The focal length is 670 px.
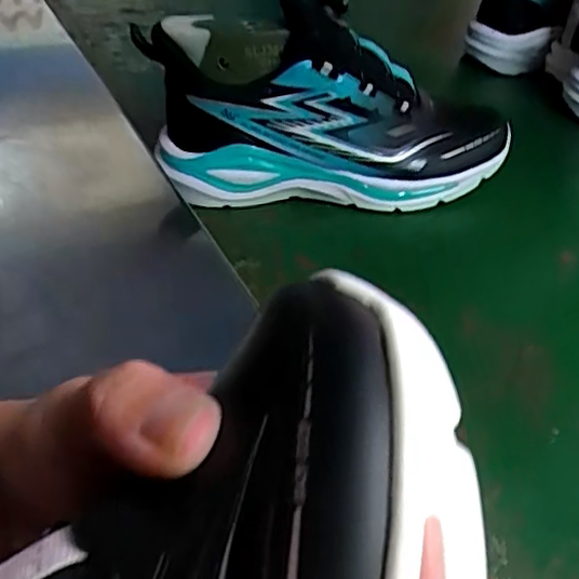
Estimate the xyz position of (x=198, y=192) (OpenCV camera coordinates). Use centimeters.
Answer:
(-7.0, -7.4, 53.3)

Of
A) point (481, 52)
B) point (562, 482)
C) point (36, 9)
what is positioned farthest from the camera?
point (36, 9)

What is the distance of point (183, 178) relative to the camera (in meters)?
0.528

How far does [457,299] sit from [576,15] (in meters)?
0.383

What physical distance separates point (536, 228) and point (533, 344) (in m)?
0.128

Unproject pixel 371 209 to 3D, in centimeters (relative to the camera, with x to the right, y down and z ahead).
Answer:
(6.4, -6.3, 52.8)

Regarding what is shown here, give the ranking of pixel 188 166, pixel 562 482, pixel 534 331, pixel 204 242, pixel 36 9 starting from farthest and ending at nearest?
pixel 36 9, pixel 204 242, pixel 188 166, pixel 534 331, pixel 562 482

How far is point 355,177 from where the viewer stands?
516 mm

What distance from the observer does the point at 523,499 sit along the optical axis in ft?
1.146

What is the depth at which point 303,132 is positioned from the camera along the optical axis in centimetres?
50.9

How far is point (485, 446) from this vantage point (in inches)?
14.72

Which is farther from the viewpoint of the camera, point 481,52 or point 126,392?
point 481,52

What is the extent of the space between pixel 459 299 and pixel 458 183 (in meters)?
0.096

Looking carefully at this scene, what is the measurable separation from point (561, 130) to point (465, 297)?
0.284m

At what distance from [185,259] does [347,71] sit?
239mm

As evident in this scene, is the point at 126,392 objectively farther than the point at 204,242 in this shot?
No

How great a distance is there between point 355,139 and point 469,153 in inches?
3.66

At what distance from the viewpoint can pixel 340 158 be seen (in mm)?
513

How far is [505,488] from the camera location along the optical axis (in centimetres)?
35.5

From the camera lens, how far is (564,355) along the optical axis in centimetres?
43.4

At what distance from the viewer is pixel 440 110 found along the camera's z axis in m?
0.537

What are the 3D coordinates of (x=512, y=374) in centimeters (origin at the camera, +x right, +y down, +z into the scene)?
(14.5, 5.5, 42.5)

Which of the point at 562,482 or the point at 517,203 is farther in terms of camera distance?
the point at 517,203
